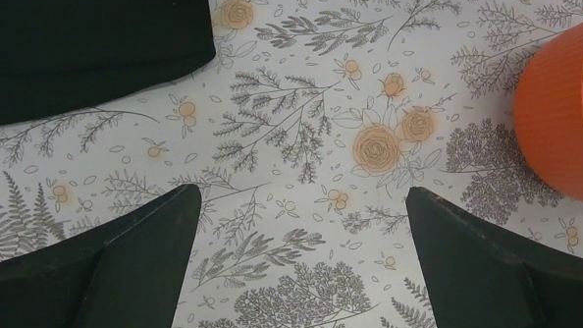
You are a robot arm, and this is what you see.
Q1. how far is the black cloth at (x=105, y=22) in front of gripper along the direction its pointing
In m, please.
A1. 0.174

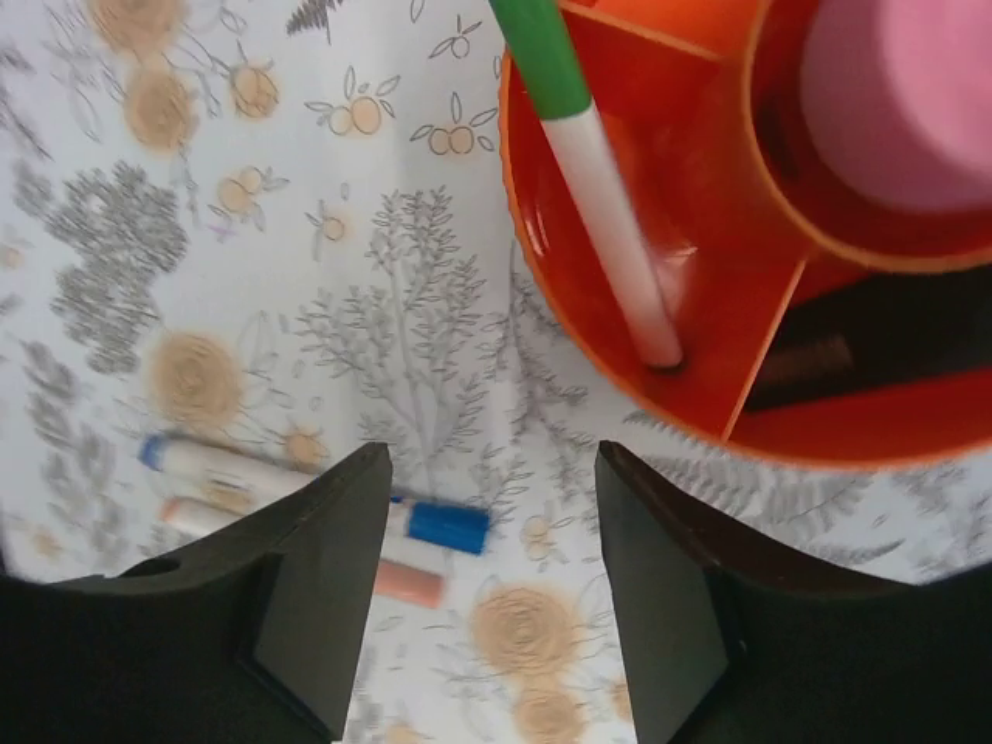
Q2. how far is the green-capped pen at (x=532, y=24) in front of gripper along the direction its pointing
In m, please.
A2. 0.047

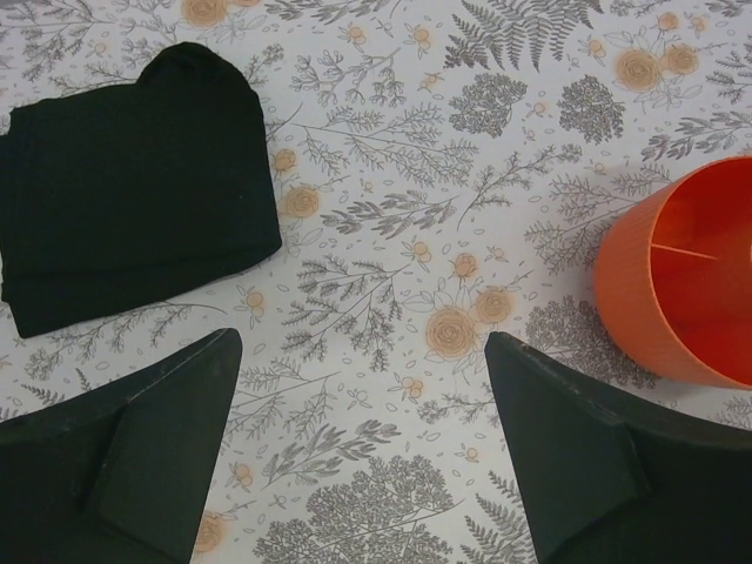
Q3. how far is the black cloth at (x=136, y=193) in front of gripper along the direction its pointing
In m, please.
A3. 0.203

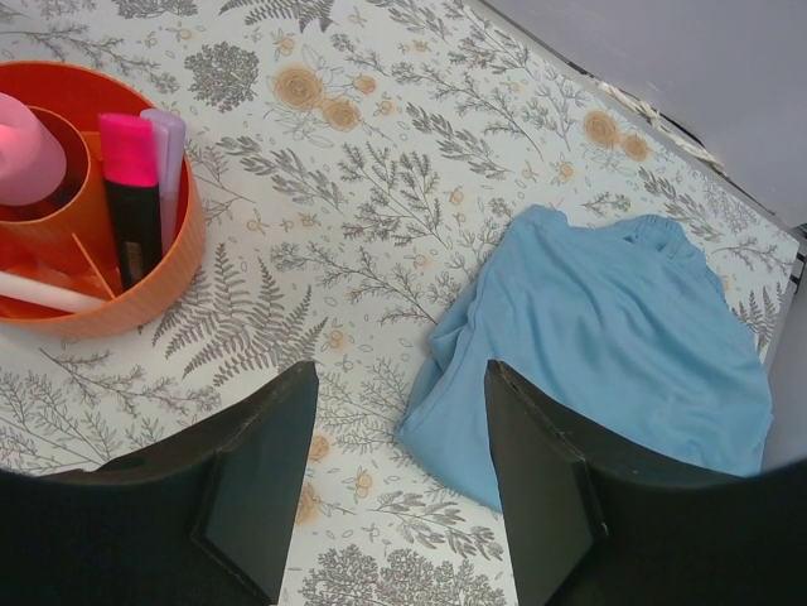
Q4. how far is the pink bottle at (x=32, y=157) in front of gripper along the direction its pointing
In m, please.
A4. 0.105

